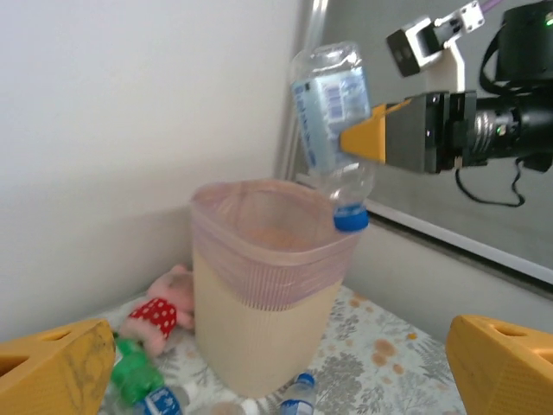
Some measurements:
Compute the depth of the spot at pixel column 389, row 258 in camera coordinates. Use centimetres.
Depth: 95.4 centimetres.

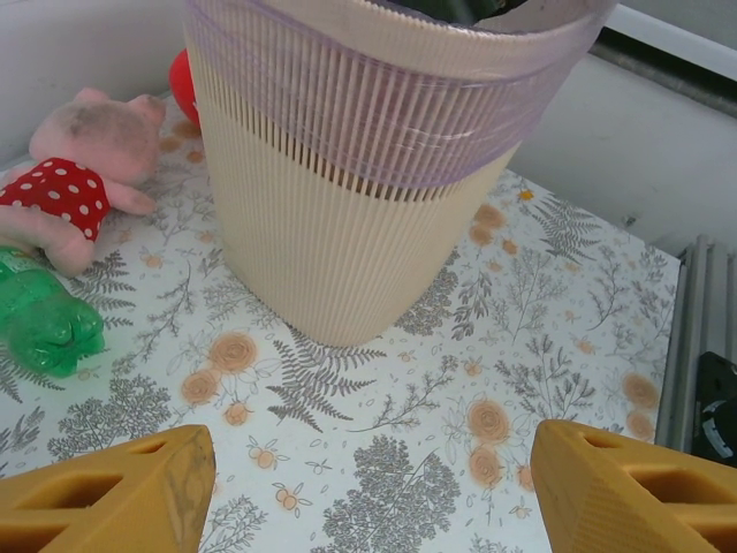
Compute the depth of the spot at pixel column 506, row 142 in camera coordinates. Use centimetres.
Depth: 26.5 centimetres.

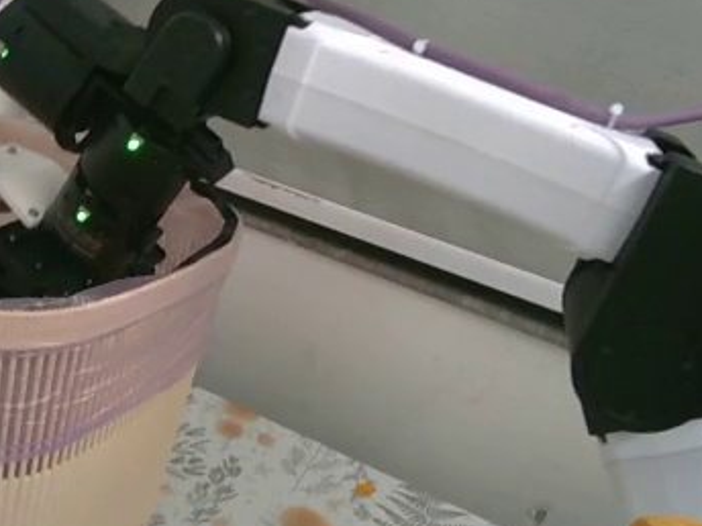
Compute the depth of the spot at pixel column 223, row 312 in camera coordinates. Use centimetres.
Depth: 98.6 centimetres.

